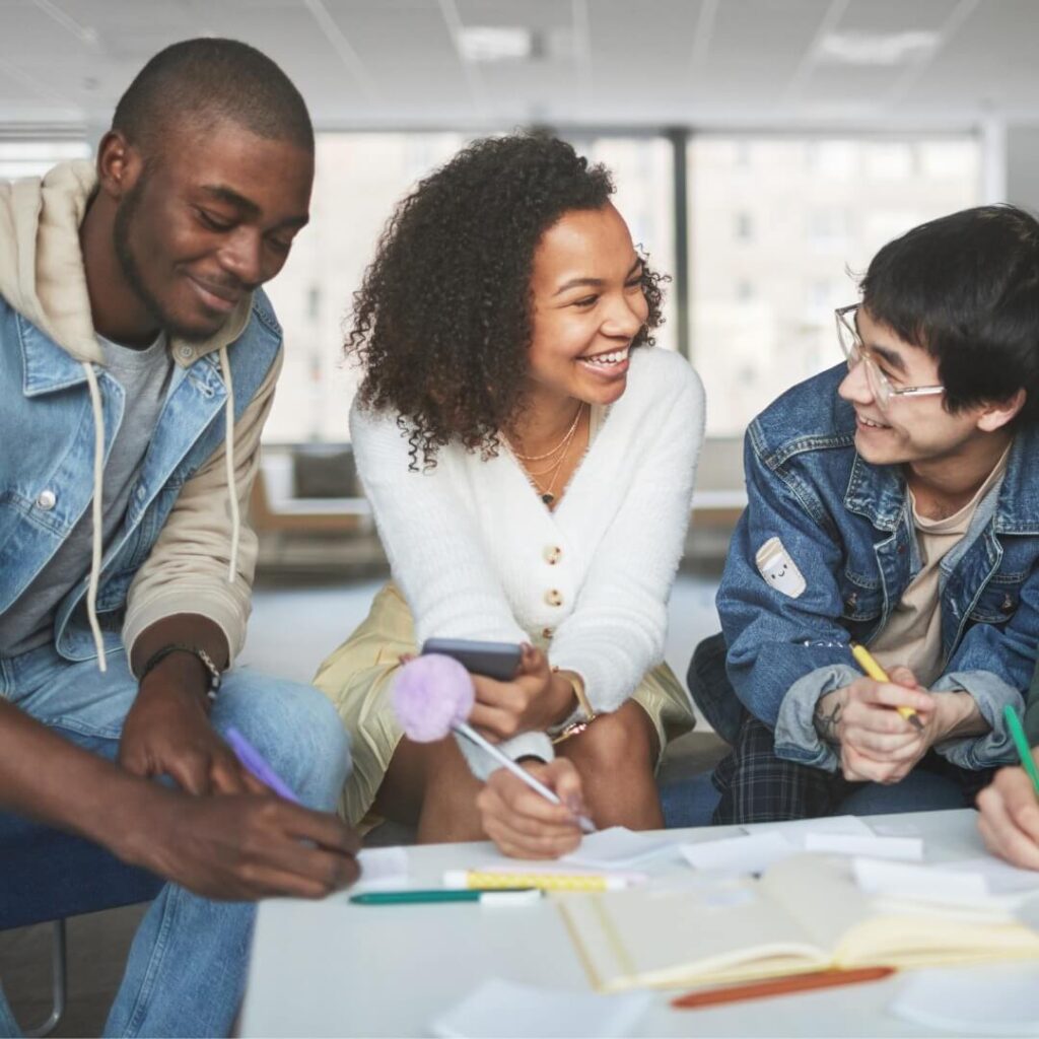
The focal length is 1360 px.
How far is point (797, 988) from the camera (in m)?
0.894
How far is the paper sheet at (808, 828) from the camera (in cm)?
124.8
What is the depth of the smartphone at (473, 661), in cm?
127.4
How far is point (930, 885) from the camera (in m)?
1.062
